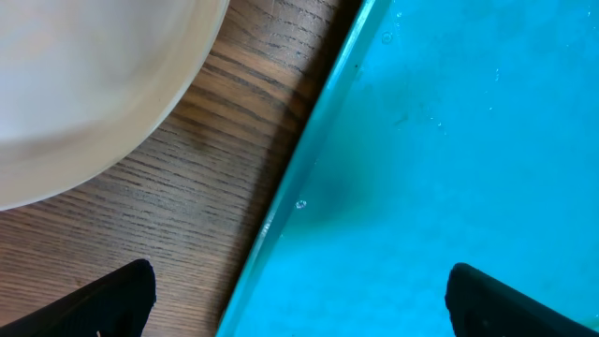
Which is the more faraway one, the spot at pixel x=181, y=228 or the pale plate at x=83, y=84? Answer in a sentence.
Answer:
Out of the spot at pixel x=181, y=228 and the pale plate at x=83, y=84, the one further from the camera is the spot at pixel x=181, y=228.
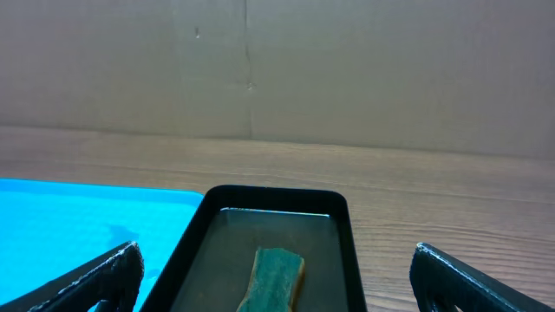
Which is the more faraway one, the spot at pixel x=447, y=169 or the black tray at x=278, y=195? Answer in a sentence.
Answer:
Out of the spot at pixel x=447, y=169 and the black tray at x=278, y=195, the one further from the camera is the spot at pixel x=447, y=169.
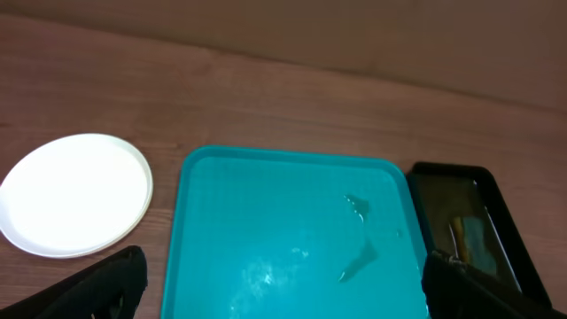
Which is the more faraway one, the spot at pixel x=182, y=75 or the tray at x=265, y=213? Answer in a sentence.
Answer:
Out of the spot at pixel x=182, y=75 and the tray at x=265, y=213, the one further from the camera is the spot at pixel x=182, y=75.
